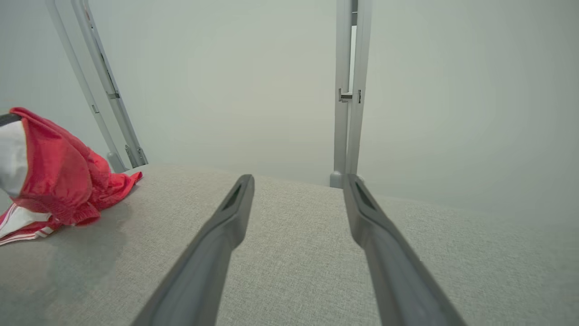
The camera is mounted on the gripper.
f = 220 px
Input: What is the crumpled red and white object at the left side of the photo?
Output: It is a piece of fabric that appears to be a garment.
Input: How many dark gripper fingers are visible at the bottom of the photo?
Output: There are two gripper fingers visible.
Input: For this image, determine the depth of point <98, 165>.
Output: 380 mm
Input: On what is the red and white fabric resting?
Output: On the light grey, textured surface.
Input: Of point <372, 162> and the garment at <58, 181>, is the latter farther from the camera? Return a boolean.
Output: false
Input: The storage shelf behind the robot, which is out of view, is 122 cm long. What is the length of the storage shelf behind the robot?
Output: The storage shelf is 122 cm long.
